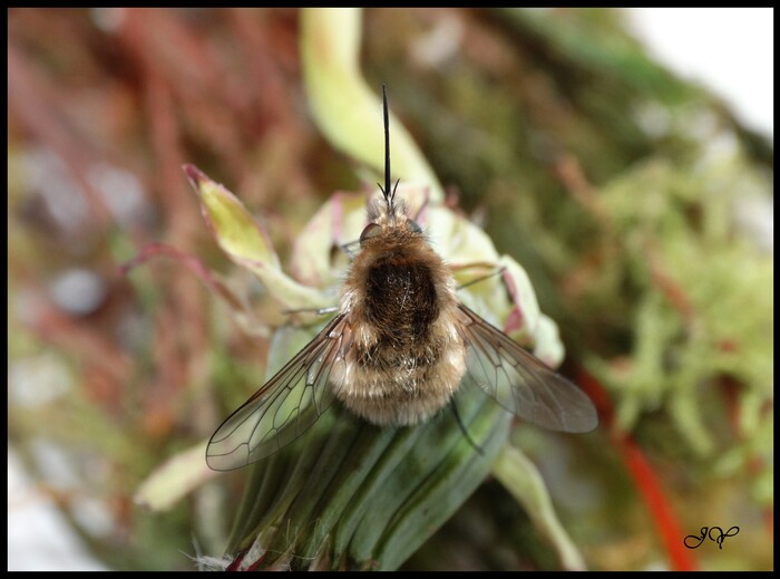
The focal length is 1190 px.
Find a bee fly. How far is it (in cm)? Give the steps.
Position in the image: (397, 353)
Opposite edges: (213, 436), (507, 336)
Apparent span = sqrt((507 - 213)**2 + (436 - 336)**2) = 311 px
Actual span ~ 1.5 cm
Distance from the camera = focal length * actual span / apparent span = 1190 * 1.5 / 311 = 5.7 cm
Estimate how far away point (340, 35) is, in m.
0.074
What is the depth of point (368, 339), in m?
0.057
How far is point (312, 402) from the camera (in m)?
0.058
